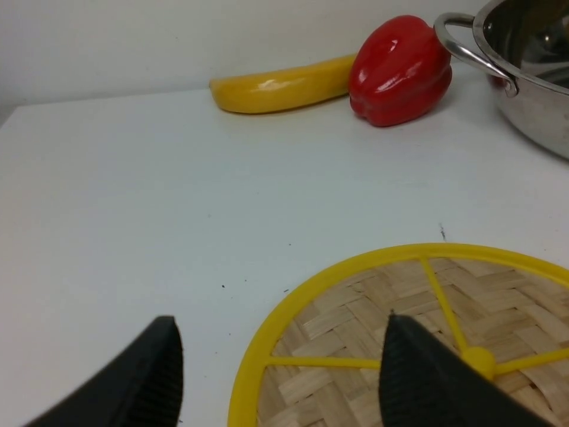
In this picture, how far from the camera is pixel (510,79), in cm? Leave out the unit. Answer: 36.8
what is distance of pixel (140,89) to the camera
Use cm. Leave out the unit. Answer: 53.2
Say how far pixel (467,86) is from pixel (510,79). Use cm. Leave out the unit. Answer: 12.5
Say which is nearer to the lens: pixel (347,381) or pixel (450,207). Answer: pixel (347,381)
